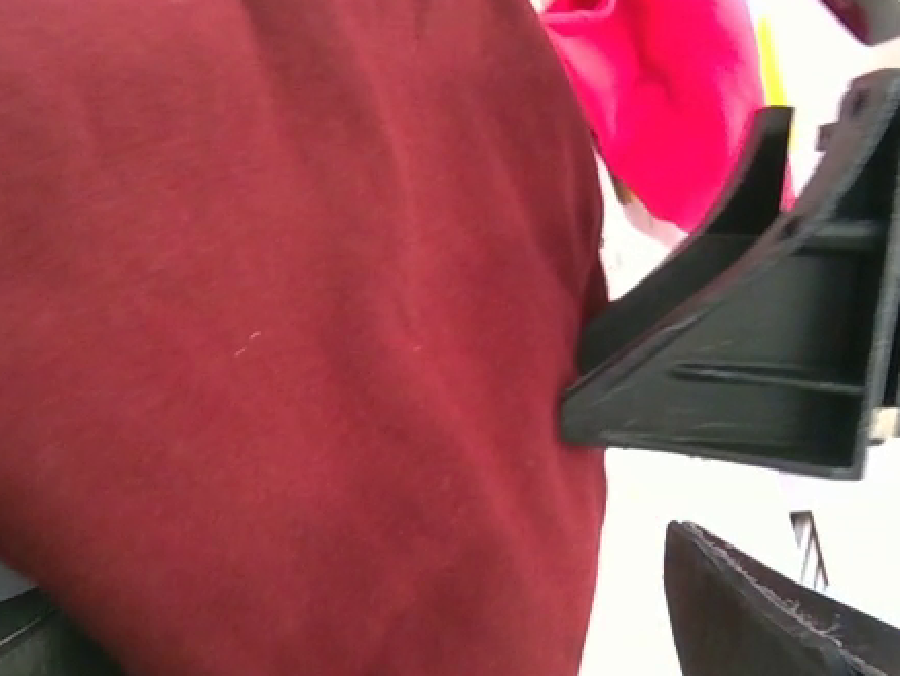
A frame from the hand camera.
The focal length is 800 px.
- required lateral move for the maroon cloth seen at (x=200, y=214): left
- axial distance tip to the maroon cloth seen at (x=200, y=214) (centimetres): 3.1
